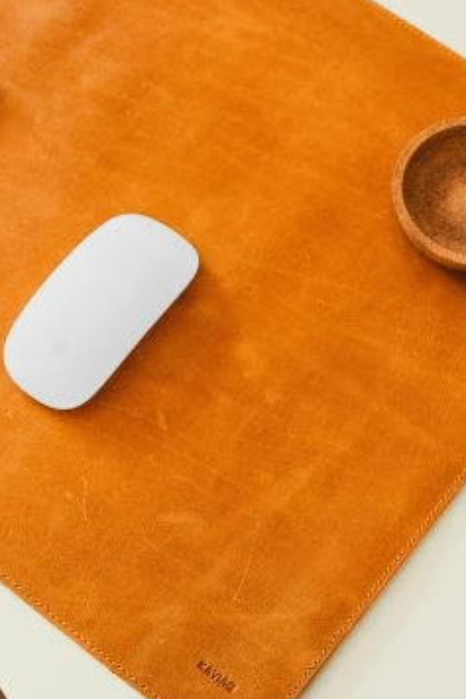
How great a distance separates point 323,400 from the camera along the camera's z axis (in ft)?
2.54

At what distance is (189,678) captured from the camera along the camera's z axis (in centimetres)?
72

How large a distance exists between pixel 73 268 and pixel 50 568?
0.58 feet

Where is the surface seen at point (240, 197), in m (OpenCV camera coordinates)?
(0.01, -0.10, 0.82)

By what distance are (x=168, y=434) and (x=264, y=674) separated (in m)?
0.15

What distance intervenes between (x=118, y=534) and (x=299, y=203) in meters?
0.24

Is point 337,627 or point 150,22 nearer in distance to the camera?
point 337,627

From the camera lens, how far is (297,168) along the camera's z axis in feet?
2.71

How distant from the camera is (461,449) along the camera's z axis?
0.77m

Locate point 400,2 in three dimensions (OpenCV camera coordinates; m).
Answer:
(0.12, -0.24, 0.87)

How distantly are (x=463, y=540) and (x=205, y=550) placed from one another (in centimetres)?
15

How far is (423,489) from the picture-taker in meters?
0.76

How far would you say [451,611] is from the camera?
2.44 ft

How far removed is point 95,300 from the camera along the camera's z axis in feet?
2.49

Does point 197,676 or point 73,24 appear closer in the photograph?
point 197,676

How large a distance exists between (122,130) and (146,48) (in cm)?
7

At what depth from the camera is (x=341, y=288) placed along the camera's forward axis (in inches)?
31.4

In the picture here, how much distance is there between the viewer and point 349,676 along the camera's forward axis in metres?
0.73

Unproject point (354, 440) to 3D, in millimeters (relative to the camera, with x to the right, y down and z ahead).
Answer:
(74, 55, 766)

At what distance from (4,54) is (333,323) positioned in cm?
29
